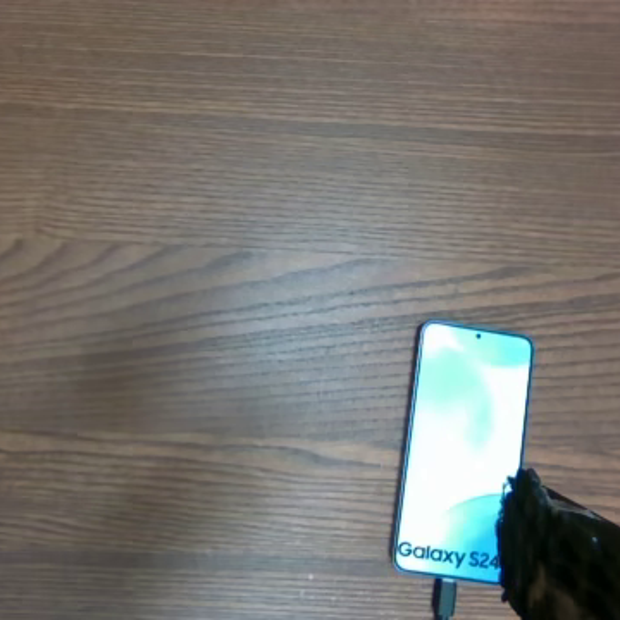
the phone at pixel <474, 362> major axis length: 6 in
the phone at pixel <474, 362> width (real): 3 in
